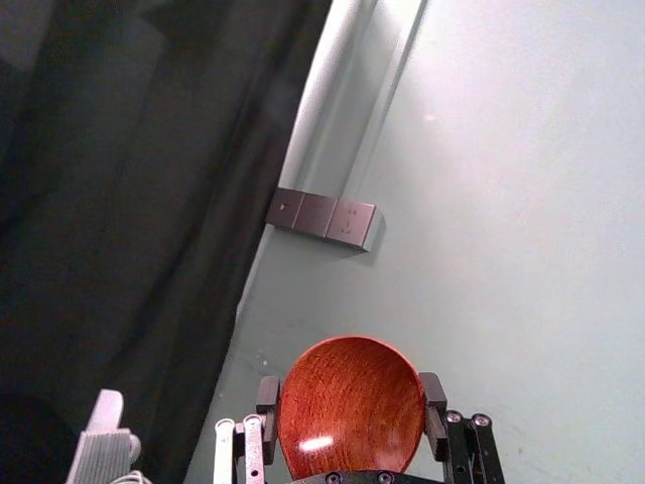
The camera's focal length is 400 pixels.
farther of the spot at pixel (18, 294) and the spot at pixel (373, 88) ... the spot at pixel (373, 88)
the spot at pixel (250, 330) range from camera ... 903 millimeters
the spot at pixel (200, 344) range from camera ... 877 millimeters
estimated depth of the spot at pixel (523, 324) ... 620 millimeters
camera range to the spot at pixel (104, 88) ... 696 millimeters
